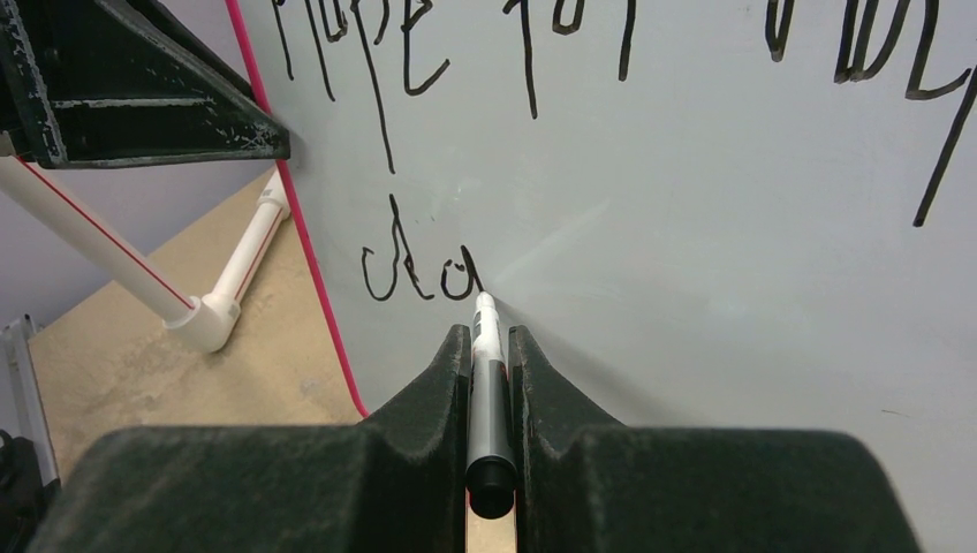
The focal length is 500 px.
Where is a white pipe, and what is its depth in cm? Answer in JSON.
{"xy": [31, 189], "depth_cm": 29.9}
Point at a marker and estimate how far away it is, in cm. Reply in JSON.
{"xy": [490, 472], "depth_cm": 9.0}
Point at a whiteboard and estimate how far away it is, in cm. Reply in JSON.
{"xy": [669, 183], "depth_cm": 16.8}
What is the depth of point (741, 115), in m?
0.15
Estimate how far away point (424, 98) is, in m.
0.19
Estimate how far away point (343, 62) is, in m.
0.20
